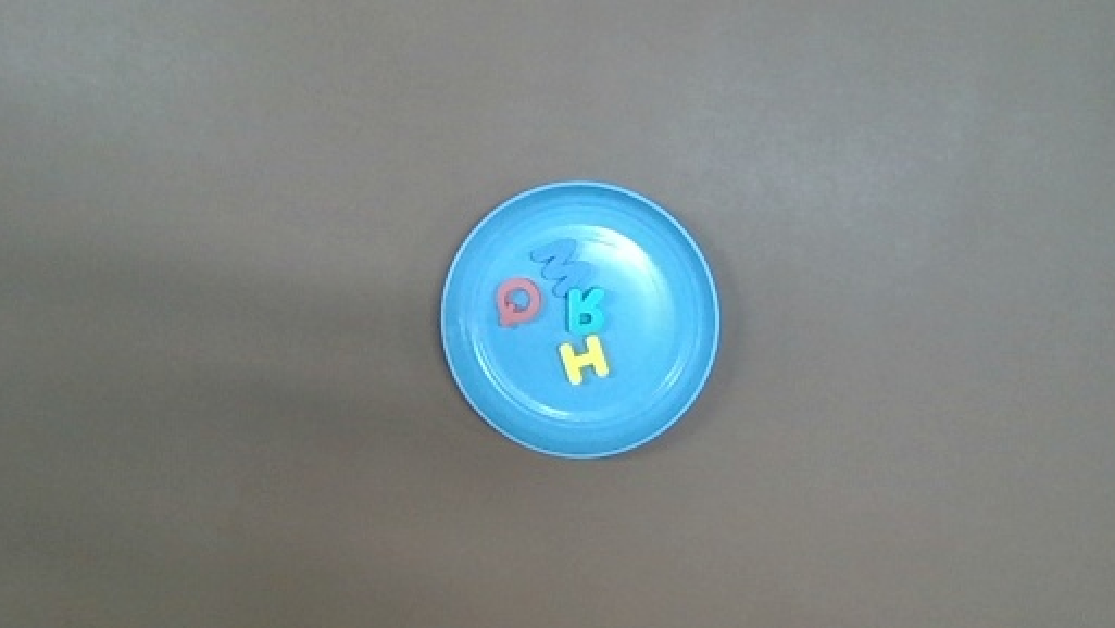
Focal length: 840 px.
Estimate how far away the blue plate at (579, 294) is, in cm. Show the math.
Actual span ≈ 19.7 cm
Opposite edges: (442, 320), (718, 320)
Span in the image = 718 - 442 = 276 px
Depth = focal length * actual span / span in the image = 840 * 19.7 / 276 = 60.0 cm
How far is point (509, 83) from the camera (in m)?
0.60
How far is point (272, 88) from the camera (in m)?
0.61
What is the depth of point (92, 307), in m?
0.64
